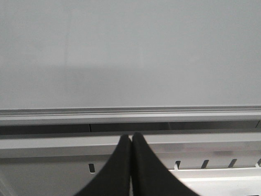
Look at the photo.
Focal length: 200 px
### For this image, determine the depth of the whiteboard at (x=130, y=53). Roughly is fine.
Roughly 19 cm

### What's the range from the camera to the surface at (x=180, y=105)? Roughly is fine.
Roughly 23 cm

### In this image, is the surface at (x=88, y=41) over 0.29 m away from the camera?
No

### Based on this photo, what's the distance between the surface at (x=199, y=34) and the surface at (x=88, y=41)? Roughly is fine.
Roughly 10 cm

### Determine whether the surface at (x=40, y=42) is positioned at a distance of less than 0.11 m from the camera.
No

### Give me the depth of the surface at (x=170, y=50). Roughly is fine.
Roughly 19 cm

